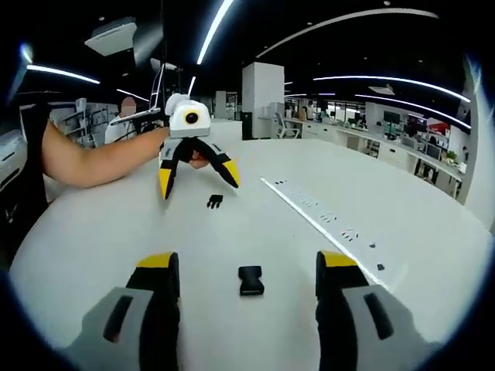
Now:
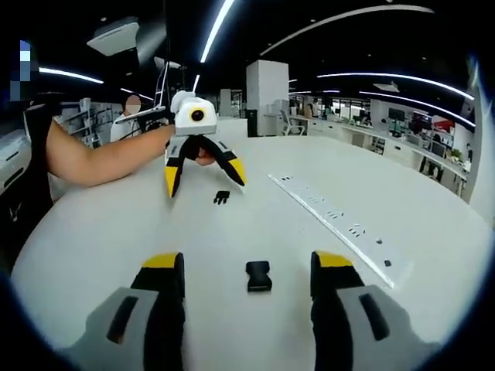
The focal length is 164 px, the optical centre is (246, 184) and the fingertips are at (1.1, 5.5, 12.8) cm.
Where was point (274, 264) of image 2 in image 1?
[266, 269]
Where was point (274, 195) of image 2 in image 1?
[268, 199]
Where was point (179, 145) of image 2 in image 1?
[173, 148]
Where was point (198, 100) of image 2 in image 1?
[192, 102]
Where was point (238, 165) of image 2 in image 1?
[232, 167]
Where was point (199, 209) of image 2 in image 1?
[192, 213]
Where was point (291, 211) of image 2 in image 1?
[284, 215]
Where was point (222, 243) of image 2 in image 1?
[215, 247]
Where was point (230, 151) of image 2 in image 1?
[224, 154]
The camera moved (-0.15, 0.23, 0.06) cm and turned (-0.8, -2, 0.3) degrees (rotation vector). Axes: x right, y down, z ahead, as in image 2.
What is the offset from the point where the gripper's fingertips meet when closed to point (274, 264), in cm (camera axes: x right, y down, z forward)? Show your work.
In image 1: (266, 269)
Lens distortion: small
Without the rotation = (266, 269) rotated by (0.8, 2, -0.3) degrees = (272, 266)
Disparity in x = 272 − 274 = -2 px, too small to triangulate
Depth by eye ≈ 13.7 cm
Right of the camera ≈ 2.6 cm
Down from the camera ≈ 7.5 cm
From the fingertips = (right, down, depth) − fingertips = (2.6, 7.5, 13.7) − (1.1, 5.5, 12.8) = (1.5, 2.0, 0.9) cm
Between the fingers? no
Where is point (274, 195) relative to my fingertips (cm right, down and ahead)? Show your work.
In image 1: (268, 199)
Lens distortion: small
Without the rotation = (268, 199) rotated by (0.8, 2, -0.3) degrees = (274, 197)
Disparity in y = 197 − 195 = 2 px, too small to triangulate
Depth by eye ≈ 25.3 cm
Right of the camera = (x − centre x) × depth / focal length = (274 − 246) × 25.3 / 164 = 4.3 cm
Down from the camera = (y − centre y) × depth / focal length = (195 − 184) × 25.3 / 164 = 1.7 cm
From the fingertips = (right, down, depth) − fingertips = (4.3, 1.7, 25.3) − (1.1, 5.5, 12.8) = (3.2, -3.8, 12.5) cm
Between the fingers? no
